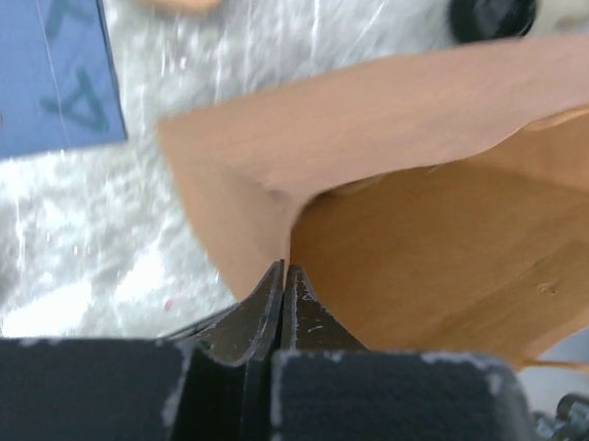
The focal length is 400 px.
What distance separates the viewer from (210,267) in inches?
17.09

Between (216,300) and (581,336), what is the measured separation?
2.058 feet

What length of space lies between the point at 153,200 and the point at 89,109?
3.96 inches

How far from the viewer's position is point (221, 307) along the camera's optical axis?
44.4 centimetres

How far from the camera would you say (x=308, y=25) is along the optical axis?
17.42 inches

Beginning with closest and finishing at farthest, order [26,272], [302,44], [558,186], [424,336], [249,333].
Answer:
[249,333]
[424,336]
[558,186]
[26,272]
[302,44]

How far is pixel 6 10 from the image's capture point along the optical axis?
0.345 metres

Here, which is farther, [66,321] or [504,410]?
[66,321]

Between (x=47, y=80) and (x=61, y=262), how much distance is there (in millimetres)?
165

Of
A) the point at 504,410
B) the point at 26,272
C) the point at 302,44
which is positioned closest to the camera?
the point at 504,410

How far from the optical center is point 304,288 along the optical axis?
0.378 ft

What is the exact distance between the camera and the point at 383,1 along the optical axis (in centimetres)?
47.1

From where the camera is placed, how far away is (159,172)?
15.95 inches

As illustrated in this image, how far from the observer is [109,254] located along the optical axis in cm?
39.7

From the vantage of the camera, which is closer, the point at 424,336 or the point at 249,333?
the point at 249,333

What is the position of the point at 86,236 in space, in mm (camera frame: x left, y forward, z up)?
(199, 388, -16)

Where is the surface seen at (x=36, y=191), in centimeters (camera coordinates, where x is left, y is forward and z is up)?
(23.5, 36.9, 2.6)

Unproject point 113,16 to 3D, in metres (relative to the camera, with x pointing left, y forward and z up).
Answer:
(0.168, 0.376, 0.189)

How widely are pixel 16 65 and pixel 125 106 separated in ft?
0.295

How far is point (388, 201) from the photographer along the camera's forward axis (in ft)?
1.173

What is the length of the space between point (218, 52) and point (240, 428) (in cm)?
41.3

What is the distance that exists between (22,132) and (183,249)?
177 mm

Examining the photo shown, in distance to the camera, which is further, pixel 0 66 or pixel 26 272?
pixel 26 272
